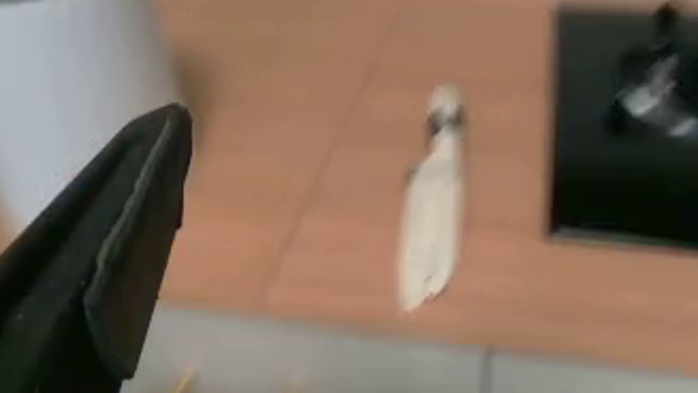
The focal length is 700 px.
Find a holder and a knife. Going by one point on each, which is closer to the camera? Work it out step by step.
Holder: pixel (48, 63), depth: about 44.6 cm
Knife: pixel (432, 199), depth: about 50.8 cm
Compare the depths: 44.6 < 50.8
Closer: holder
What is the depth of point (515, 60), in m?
0.678
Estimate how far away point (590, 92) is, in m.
0.627
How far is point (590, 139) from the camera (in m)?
0.576
